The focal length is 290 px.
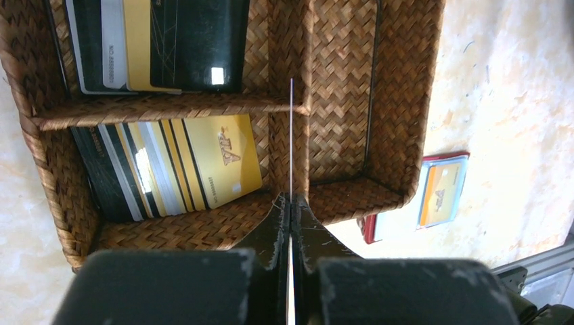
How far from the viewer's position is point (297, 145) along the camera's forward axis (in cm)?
21.3

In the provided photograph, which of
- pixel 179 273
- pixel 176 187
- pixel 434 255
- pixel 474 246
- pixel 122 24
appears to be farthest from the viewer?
pixel 474 246

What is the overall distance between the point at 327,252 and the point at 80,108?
6.77 inches

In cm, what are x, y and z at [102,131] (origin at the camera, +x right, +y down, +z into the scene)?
(-13.4, -2.2, 20.5)

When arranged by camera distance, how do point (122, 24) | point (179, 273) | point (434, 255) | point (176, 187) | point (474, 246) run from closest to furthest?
point (179, 273) < point (122, 24) < point (176, 187) < point (434, 255) < point (474, 246)

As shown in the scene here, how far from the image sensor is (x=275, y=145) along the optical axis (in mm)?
261

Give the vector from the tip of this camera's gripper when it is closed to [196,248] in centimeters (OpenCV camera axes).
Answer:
(-6.6, 4.0, 5.2)

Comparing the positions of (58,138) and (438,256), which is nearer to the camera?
(58,138)

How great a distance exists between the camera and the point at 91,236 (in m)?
0.20

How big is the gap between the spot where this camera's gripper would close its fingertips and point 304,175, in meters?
0.06

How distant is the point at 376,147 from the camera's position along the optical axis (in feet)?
1.00

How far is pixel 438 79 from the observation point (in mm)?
335

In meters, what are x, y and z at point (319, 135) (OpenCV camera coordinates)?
(0.028, -0.027, 0.294)

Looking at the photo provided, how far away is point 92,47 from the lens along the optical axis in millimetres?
195

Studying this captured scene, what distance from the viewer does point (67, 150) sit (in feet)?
0.62

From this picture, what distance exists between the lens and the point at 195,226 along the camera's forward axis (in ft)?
0.75

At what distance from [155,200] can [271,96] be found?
0.12 meters

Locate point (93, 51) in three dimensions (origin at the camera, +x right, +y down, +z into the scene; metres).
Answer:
(-0.134, -0.076, 0.196)

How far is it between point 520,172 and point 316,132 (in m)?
0.39

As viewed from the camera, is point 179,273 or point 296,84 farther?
point 296,84

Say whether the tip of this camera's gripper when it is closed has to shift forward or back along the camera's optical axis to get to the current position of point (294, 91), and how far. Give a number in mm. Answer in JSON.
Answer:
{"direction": "forward", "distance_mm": 53}

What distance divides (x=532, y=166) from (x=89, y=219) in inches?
23.62

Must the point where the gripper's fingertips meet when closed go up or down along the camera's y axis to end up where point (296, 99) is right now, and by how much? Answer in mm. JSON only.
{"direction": "up", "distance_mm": 62}

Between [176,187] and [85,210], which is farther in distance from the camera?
[176,187]

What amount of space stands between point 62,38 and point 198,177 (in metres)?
0.13

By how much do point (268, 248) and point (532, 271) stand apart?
2.418ft

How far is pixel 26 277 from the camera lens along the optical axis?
0.23 m
